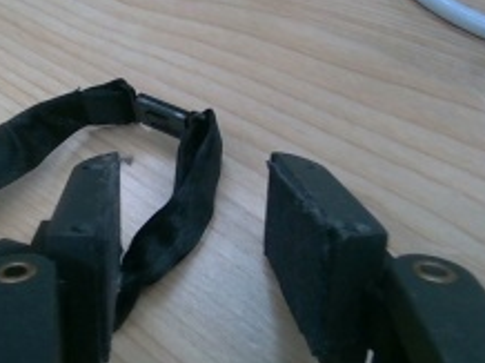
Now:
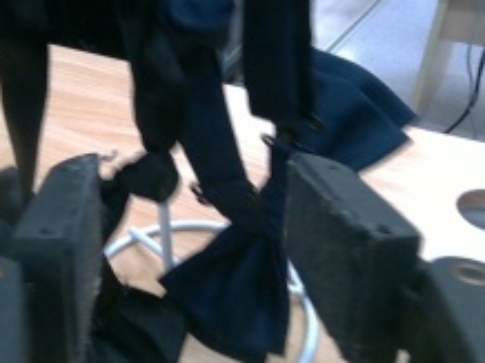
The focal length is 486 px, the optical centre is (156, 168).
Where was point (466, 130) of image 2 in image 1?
out of view
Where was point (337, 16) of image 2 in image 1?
out of view
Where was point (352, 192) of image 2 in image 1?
on the gripper
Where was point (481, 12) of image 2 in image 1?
out of view
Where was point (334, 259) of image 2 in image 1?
on the gripper
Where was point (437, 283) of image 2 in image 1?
on the gripper
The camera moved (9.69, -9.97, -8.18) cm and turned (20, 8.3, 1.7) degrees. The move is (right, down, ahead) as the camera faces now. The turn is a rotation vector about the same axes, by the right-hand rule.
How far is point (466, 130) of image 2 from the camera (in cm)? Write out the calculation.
In image 1: out of view, so can't triangulate
Estimated depth ~ 154.1 cm
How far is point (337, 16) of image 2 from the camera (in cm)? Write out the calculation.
In image 1: out of view, so can't triangulate
Estimated depth ~ 238.7 cm
